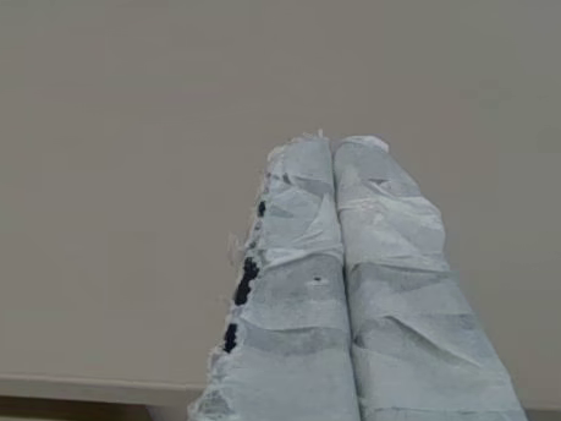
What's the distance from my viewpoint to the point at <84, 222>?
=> 258 mm or so.
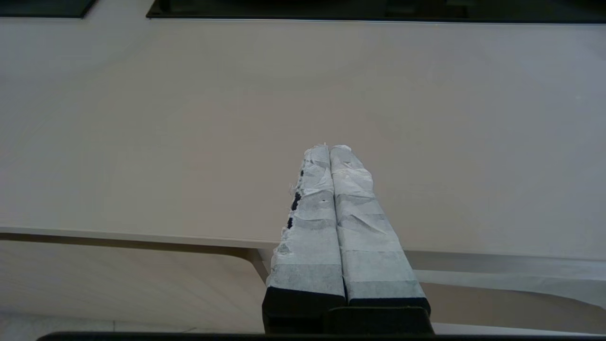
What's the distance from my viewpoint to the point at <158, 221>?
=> 239 mm or so.
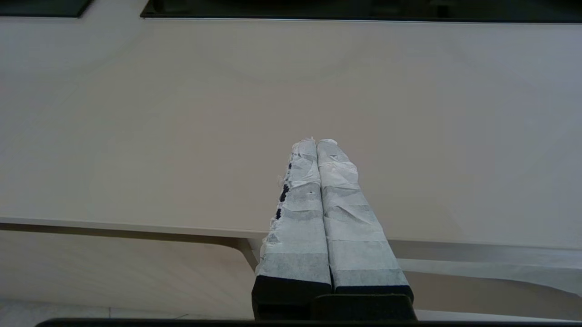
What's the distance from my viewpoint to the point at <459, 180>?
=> 248 mm or so.
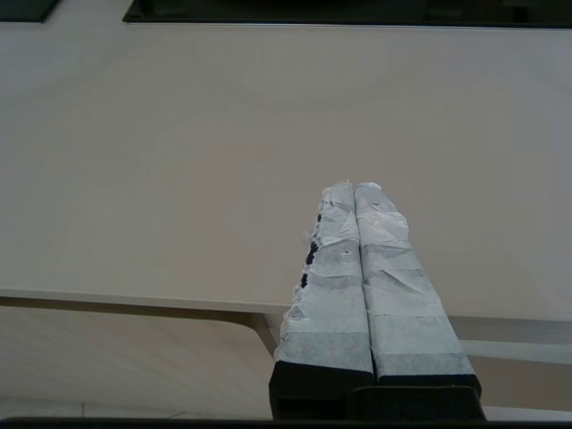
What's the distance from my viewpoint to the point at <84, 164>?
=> 309 mm or so.
